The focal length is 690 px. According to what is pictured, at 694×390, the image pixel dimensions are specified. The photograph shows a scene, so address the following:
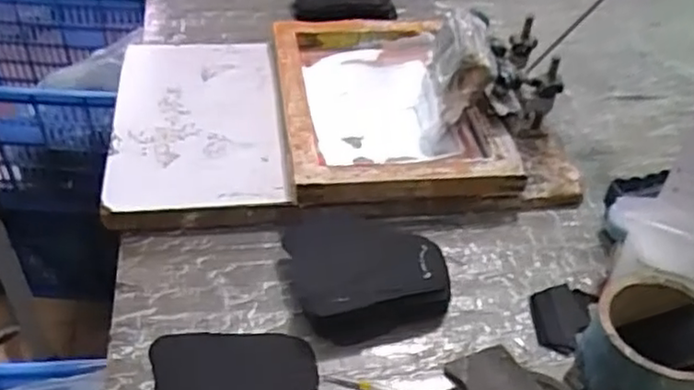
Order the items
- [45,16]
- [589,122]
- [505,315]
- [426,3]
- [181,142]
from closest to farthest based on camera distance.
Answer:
[505,315], [181,142], [589,122], [426,3], [45,16]

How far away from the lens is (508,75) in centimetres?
81.9

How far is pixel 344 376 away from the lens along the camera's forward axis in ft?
2.08

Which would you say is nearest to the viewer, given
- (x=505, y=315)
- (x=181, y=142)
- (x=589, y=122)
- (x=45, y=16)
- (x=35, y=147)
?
(x=505, y=315)

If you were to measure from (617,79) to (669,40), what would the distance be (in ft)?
0.42

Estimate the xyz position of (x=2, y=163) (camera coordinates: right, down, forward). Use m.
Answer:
(-0.684, -0.063, 1.363)

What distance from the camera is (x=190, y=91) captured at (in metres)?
0.90

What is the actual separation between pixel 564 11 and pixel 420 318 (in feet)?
2.67

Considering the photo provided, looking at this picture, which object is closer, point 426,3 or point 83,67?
point 426,3

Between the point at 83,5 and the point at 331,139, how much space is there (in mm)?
937

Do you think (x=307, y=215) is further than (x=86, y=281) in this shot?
No

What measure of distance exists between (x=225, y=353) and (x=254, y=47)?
0.51 m

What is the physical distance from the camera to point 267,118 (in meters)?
0.86

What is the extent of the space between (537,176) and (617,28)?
400 millimetres

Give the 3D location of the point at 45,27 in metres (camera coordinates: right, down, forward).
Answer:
(-0.671, -0.374, 1.539)

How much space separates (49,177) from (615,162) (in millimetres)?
1069

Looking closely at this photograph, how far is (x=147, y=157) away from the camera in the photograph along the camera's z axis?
0.80 metres

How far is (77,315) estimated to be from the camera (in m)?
1.66

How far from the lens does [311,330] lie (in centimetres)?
66.1

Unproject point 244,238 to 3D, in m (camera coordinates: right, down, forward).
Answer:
(-0.113, 0.048, 0.755)

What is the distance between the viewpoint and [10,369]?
817mm

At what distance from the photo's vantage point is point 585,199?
834 millimetres
